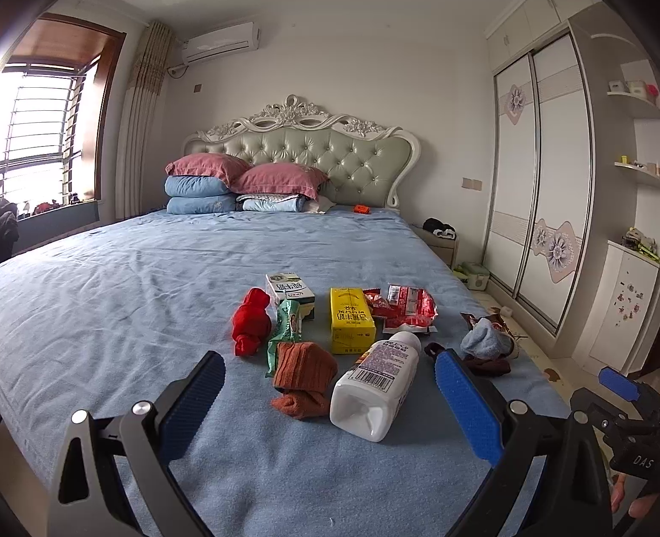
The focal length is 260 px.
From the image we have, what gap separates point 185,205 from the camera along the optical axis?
65.08 inches

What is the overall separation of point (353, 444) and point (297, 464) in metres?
0.047

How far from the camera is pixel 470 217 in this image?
2.062m

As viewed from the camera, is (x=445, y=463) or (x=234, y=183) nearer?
(x=445, y=463)

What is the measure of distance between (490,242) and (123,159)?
3259mm

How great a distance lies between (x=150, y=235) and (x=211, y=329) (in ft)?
2.873

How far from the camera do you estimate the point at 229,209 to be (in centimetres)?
167.7

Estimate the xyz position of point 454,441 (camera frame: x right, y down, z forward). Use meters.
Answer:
(0.104, 0.142, 0.164)

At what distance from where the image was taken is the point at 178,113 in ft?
6.570

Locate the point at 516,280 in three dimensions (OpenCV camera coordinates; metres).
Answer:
(1.358, 0.074, 1.553)

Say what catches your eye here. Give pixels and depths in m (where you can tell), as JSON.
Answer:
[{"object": "yellow carton", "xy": [351, 321], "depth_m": 0.297}, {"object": "blue bed", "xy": [117, 293], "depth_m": 0.389}, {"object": "white plastic bottle", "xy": [374, 387], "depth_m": 0.170}, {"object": "green wrapper", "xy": [285, 331], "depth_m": 0.273}, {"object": "white-green milk carton", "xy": [291, 293]}]

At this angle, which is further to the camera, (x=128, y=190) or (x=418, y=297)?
(x=128, y=190)

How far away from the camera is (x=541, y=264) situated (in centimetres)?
128.1

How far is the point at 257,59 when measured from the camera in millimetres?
1832

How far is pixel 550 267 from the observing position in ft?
3.883

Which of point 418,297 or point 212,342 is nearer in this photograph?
point 212,342

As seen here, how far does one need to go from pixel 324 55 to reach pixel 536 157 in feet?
6.330

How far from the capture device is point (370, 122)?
1.879m
